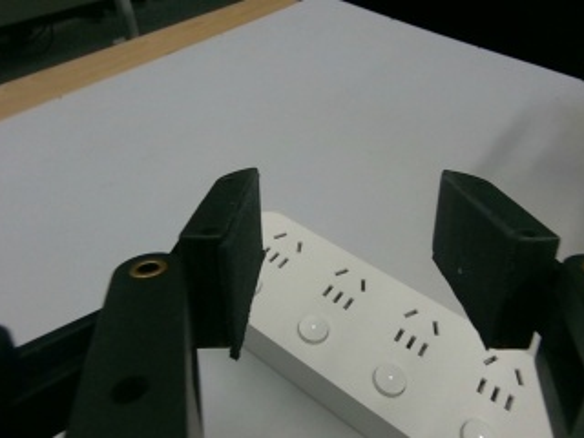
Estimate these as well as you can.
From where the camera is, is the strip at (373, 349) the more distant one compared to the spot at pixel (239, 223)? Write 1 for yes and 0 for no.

1

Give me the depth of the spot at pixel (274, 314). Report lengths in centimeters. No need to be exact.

Depth: 20 centimeters.

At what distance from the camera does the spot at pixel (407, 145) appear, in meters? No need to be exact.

0.34 meters or so.

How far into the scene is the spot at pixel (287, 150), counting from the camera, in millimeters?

Approximately 337 millimeters.

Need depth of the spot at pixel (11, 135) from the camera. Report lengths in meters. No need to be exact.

The camera is 0.35 meters from the spot at pixel (11, 135).

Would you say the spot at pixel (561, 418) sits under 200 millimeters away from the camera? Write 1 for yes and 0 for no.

1

